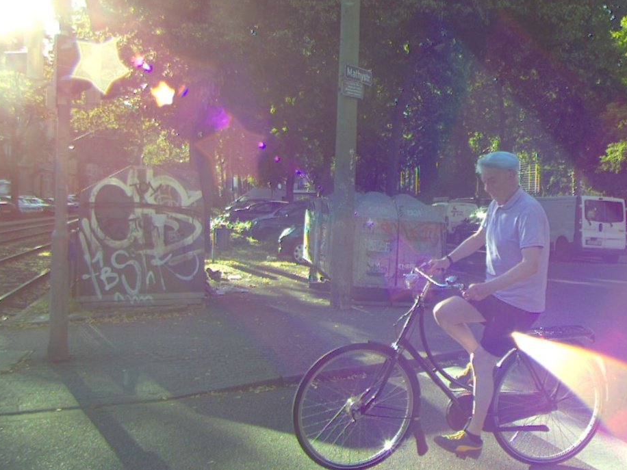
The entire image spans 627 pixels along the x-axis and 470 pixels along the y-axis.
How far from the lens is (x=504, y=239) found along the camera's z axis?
4012mm

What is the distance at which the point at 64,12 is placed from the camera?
607 cm

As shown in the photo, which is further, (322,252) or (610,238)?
(610,238)

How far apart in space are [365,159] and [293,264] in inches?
1902

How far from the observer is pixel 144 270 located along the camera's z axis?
9007mm

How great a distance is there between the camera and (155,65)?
16708mm

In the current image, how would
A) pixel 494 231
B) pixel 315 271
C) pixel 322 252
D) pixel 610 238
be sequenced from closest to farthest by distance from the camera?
pixel 494 231 → pixel 322 252 → pixel 315 271 → pixel 610 238

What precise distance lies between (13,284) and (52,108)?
6.23m

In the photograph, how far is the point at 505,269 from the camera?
387 cm

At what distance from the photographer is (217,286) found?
10.7 m

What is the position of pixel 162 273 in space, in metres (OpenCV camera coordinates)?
(-2.00, 0.48, 9.06)

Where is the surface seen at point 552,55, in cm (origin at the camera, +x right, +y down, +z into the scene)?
(595, -430, 1633)

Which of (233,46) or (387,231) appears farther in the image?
(233,46)

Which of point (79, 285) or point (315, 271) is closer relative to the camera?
point (79, 285)

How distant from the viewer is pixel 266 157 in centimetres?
5094

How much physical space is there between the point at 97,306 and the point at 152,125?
8.78 m

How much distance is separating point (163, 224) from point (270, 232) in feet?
35.3

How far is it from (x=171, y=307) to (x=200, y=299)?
0.65 m

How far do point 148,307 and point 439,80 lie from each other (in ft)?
61.6

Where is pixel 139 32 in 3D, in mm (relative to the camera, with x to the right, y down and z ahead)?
(-3479, -3910, 13438)

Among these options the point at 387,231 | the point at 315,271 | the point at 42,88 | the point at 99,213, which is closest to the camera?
the point at 42,88

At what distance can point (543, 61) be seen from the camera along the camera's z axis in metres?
16.6

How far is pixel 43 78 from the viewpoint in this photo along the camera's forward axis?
6070mm
